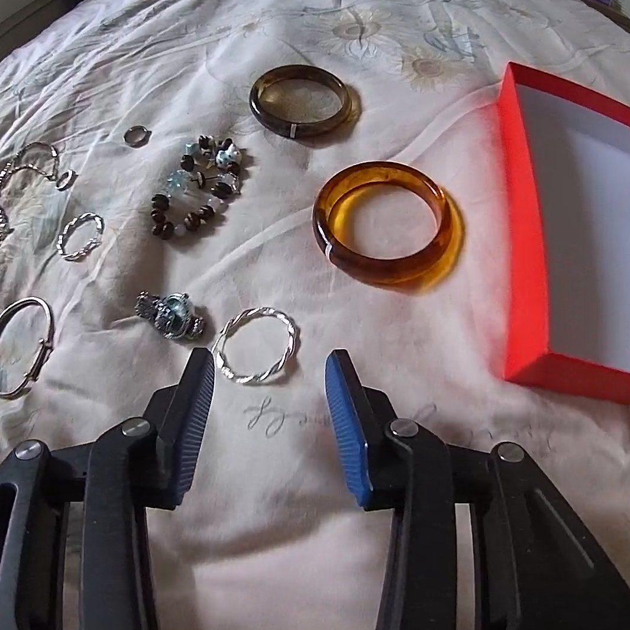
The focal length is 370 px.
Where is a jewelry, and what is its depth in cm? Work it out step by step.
Position in the image: (248, 315)
Opposite edges: (235, 381), (275, 309)
Apparent size = sqrt((275 - 235)**2 + (381 - 309)**2) = 82 px
Physical size ~ 3.9 cm
Distance from the camera = focal length * physical size / apparent size = 370 * 3.9 / 82 = 17.6 cm
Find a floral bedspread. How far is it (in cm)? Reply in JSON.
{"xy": [416, 10], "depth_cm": 33.6}
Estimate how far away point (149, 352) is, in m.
0.175
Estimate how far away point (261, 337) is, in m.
0.167
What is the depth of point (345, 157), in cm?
22.1
